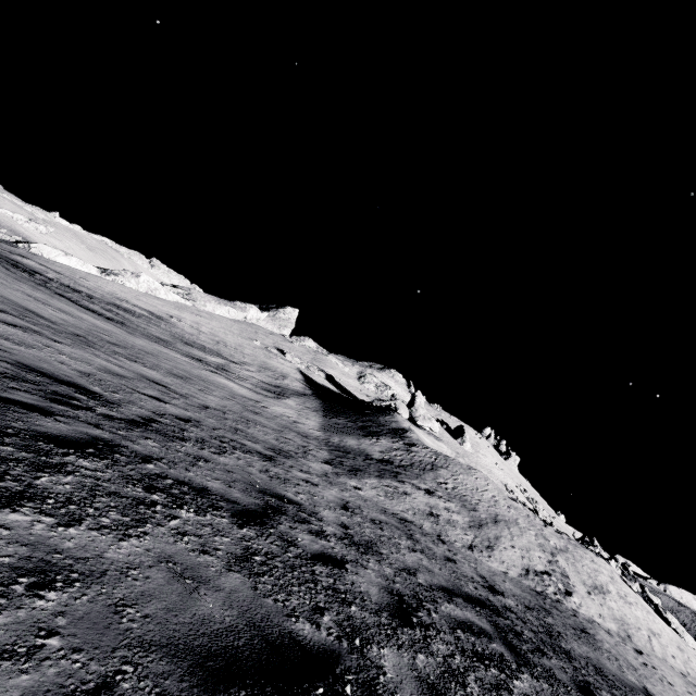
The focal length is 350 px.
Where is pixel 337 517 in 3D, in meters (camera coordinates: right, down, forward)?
(-0.21, 3.42, 7.04)

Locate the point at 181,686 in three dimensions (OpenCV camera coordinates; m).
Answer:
(-0.81, 1.64, 1.68)

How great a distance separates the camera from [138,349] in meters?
13.0

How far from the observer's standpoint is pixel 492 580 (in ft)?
30.1

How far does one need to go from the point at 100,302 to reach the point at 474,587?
2218 centimetres

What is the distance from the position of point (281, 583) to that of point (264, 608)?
546mm

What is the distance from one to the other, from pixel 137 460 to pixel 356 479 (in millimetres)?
8482

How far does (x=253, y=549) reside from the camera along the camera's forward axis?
141 inches

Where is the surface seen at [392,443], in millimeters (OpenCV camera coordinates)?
(2446, 5285, 19328)

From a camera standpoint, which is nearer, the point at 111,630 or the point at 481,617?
the point at 111,630

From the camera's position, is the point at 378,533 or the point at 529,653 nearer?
the point at 529,653

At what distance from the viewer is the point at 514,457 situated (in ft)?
236

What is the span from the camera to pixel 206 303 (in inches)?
1587

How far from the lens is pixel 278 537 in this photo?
14.1 ft

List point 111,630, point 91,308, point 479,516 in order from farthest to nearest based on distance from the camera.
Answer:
point 91,308, point 479,516, point 111,630

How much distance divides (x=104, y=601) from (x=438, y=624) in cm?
400

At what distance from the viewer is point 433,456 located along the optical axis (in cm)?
2002

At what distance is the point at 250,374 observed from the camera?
24.9 m

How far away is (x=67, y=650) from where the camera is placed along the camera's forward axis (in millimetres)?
1560

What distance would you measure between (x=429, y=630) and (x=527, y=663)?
193 centimetres

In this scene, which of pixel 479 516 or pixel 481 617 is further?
pixel 479 516

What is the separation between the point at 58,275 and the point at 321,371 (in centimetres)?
2643

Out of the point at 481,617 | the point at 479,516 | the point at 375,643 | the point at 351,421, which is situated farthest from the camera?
the point at 351,421
